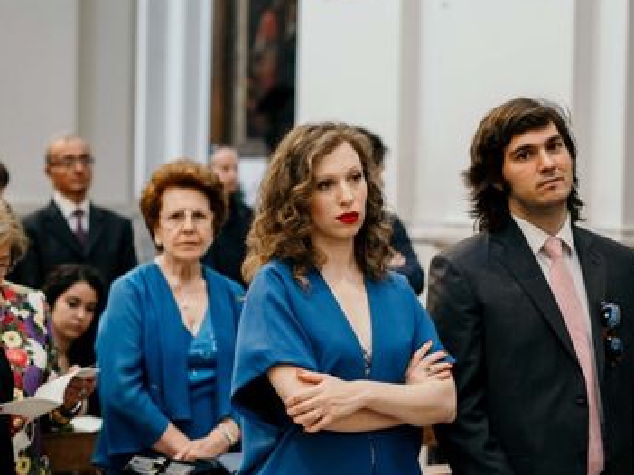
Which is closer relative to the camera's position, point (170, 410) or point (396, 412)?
point (396, 412)

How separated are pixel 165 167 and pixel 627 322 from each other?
215cm

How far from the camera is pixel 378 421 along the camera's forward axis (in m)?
4.17

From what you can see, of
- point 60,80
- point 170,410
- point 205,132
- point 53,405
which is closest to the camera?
point 53,405

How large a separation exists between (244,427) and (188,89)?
507 inches

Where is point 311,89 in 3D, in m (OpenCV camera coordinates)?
(-0.03, -0.87, 10.84)

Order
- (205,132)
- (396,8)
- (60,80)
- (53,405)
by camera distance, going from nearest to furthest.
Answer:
(53,405) < (396,8) < (60,80) < (205,132)

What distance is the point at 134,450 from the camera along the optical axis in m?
5.93

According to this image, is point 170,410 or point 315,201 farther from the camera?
point 170,410

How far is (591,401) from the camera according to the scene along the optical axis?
4.35 metres

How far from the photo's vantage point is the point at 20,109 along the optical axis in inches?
559

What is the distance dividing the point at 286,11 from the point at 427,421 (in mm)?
11874

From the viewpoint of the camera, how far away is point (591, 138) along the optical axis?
29.8 ft

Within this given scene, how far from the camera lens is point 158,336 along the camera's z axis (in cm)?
596

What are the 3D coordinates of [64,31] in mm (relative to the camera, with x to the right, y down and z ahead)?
(-1956, -1592, 14325)

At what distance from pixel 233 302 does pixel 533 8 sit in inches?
144

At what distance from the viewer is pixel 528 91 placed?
9.29 m

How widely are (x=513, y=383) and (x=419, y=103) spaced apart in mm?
6032

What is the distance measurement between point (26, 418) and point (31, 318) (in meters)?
0.36

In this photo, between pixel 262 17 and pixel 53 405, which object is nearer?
pixel 53 405

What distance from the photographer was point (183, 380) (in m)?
5.97

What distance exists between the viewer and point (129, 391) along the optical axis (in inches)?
231

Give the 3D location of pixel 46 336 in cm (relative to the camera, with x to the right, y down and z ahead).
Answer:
(-79, 29, 536)
